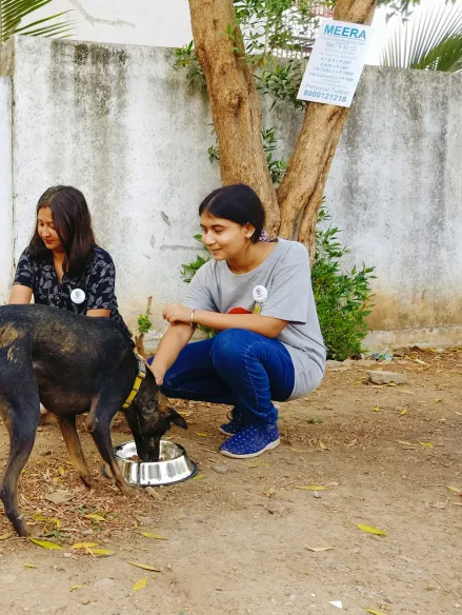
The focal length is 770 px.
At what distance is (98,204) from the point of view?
19.8 ft

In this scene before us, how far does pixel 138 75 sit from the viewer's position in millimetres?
6091

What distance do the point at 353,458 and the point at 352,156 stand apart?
11.2 ft

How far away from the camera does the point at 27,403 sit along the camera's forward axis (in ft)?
10.1

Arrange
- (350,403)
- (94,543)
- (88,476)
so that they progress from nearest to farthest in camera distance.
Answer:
1. (94,543)
2. (88,476)
3. (350,403)

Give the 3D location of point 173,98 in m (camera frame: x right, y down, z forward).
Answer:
(-0.47, -1.70, 6.24)

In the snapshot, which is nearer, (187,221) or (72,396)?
(72,396)

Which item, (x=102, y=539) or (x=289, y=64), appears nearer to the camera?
(x=102, y=539)

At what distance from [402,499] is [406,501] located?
30mm

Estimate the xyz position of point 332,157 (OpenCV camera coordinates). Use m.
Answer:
(0.83, -1.23, 6.32)

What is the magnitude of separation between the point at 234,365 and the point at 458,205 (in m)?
4.25

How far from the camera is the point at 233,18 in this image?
5.77 meters

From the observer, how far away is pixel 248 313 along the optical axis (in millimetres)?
4165

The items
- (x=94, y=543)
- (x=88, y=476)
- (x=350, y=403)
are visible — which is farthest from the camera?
(x=350, y=403)

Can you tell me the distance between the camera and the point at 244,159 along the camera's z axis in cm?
595

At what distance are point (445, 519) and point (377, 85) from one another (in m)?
4.54

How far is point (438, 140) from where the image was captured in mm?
7251

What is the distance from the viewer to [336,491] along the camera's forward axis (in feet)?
12.6

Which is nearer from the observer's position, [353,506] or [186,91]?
[353,506]

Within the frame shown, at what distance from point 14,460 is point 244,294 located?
163cm

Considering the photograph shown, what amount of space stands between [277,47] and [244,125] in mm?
798

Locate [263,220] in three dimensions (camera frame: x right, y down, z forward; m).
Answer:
(0.17, -0.46, 4.05)

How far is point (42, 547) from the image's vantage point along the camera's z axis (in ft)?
10.1
